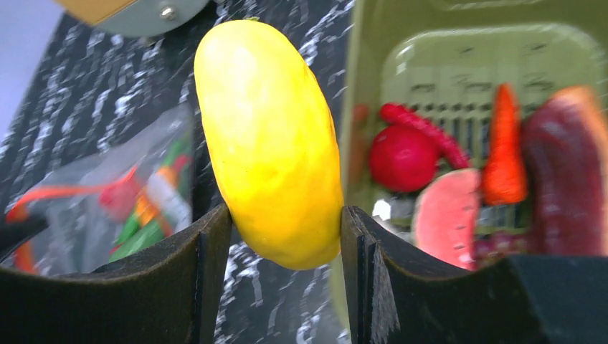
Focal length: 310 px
From where the camera stands, is the spot at [189, 36] or the spot at [274, 302] closer? Answer: The spot at [274, 302].
Depth reading at the spot at [533, 220]? Answer: Approximately 0.305 meters.
How far into the scene is the spot at [248, 199], counting from the camera? Answer: Approximately 0.127 meters.
Need the closer of the spot at [84, 118] and the spot at [330, 314] to the camera. Answer: The spot at [330, 314].
